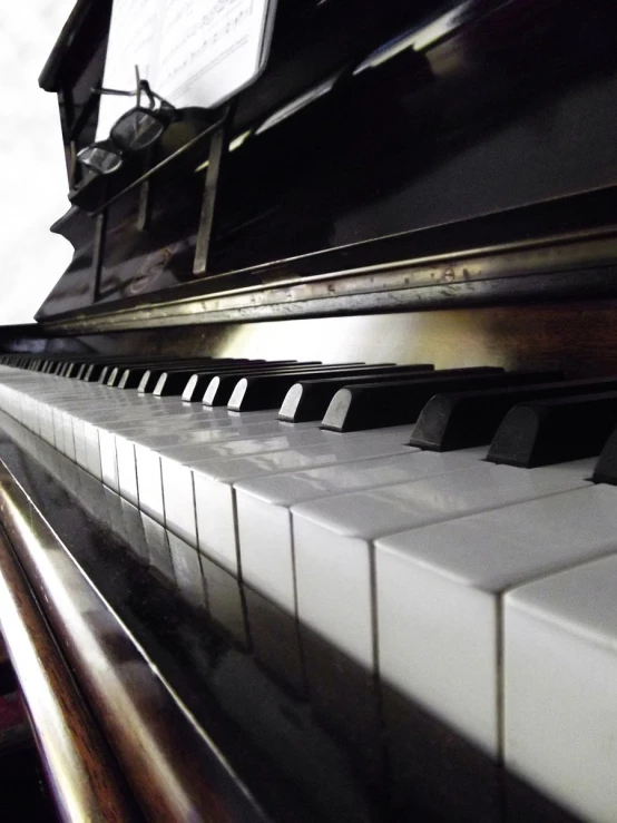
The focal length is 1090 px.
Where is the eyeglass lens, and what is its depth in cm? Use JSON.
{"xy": [137, 130], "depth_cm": 113.4}
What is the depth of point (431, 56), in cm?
83.9
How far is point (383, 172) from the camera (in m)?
0.891
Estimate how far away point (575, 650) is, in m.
0.503
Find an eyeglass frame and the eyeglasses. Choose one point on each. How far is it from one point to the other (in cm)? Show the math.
Eyeglass frame: at (150, 111), depth ≈ 107.5 cm
Eyeglasses: at (128, 130), depth ≈ 113.4 cm
Gap across the image ≈ 3.2 cm
Depth gap = 113.4 - 107.5 = 5.9 cm
Straight-line distance = sqrt(gap across the image^2 + depth gap^2) = sqrt(3.2^2 + 5.9^2) = 6.7 cm
